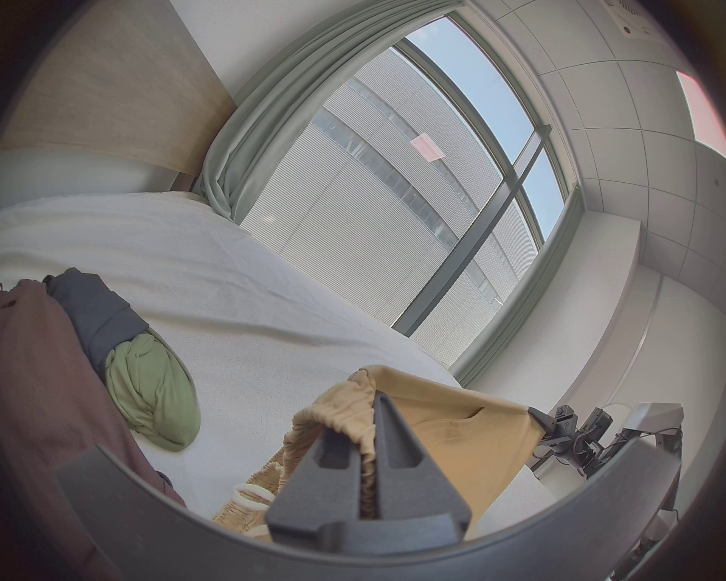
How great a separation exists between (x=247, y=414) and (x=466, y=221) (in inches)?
65.84

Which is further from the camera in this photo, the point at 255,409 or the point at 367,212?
the point at 367,212

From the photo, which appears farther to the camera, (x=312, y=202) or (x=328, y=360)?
(x=312, y=202)

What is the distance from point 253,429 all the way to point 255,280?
45.0 centimetres

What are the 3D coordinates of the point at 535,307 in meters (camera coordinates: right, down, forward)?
(1.798, 0.175, 1.619)

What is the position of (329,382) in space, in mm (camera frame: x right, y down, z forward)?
(-73, 200, 401)

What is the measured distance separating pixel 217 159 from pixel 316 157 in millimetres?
516

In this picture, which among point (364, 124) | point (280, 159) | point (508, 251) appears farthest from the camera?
point (508, 251)

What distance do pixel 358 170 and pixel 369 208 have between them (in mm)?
237

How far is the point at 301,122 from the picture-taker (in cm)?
74.5

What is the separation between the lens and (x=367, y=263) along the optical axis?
49.92 inches

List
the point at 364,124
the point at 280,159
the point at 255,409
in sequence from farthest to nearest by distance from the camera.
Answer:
the point at 364,124, the point at 280,159, the point at 255,409

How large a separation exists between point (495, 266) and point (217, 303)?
185.0 centimetres

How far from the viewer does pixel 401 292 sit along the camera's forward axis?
1429mm

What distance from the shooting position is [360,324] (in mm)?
935

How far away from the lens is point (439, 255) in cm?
141.2

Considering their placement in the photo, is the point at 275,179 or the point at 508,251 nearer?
the point at 275,179

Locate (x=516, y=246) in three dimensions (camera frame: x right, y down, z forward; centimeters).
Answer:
(141.2, -40.5, 149.2)

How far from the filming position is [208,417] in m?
0.173

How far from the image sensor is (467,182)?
125.8cm

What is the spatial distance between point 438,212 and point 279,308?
4.059 ft

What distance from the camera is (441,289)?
4.415 feet

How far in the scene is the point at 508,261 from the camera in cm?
151.1
